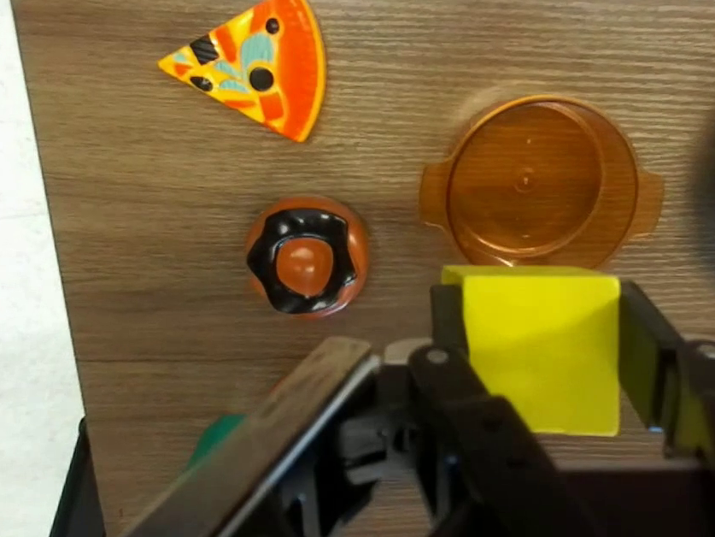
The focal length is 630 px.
Pick the farther one: point (604, 429) or point (218, 203). point (218, 203)
What's the distance to point (660, 512) from the camera position? 3.3 in
Point (197, 375) to point (604, 429), how far? 9.4 in
